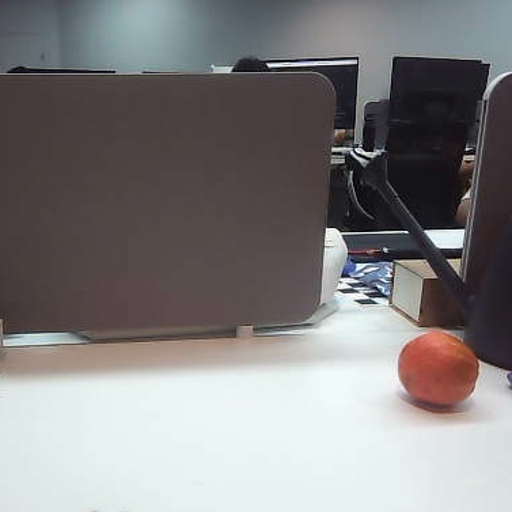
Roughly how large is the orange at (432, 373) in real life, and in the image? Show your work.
Physical size ≈ 7.8 cm
Edge pixels: (409, 397), (464, 343)
Size in the image = √((464 - 409)² + (397 - 343)²) = 77 px
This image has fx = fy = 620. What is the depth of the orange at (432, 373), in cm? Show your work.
Depth = focal length × physical size / size in the image = 620 × 7.8 / 77 = 62.8 cm
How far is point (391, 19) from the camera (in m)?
4.487
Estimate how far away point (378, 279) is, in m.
1.121
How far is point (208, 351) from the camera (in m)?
0.806
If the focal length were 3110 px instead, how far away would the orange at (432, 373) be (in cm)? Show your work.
Depth = focal length × physical size / size in the image = 3110 × 7.8 / 77 = 315.0 cm
